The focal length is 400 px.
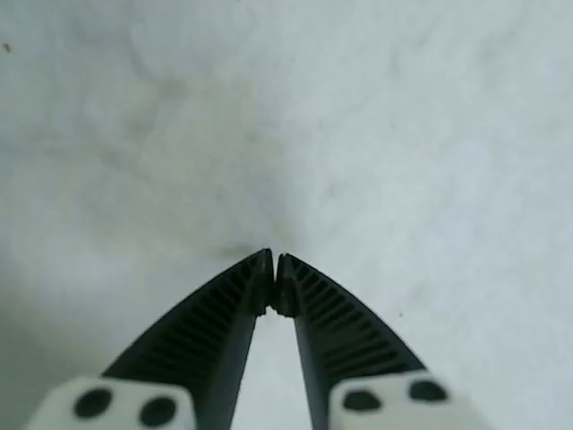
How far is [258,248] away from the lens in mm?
122

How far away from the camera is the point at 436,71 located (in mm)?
113

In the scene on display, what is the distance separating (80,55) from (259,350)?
100 millimetres

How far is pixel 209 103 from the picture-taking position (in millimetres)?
109

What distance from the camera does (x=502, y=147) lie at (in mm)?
121

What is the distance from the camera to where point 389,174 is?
0.120 meters

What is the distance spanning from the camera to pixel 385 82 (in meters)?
0.112

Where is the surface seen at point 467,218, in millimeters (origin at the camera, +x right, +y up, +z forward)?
(54, -1, 126)

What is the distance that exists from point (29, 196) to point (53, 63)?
3.7 centimetres

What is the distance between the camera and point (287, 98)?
11.1cm

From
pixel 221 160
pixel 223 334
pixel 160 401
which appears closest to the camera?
pixel 160 401

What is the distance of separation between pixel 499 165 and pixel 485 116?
1.6 centimetres

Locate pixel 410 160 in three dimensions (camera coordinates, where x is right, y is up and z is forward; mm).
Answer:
(34, 16, 119)

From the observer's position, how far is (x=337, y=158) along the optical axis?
117mm

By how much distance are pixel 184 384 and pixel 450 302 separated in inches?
3.65

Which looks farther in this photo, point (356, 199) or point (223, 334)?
point (356, 199)

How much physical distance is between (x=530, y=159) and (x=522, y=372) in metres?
0.078

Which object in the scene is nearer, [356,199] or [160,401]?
[160,401]

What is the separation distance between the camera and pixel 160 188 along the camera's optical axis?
11.4 centimetres

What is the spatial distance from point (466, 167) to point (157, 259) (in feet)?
0.317

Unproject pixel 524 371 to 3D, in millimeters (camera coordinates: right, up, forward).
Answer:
(83, -56, 146)

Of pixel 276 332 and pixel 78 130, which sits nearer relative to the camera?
pixel 78 130

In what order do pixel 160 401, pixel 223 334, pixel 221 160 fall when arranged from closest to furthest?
pixel 160 401
pixel 223 334
pixel 221 160
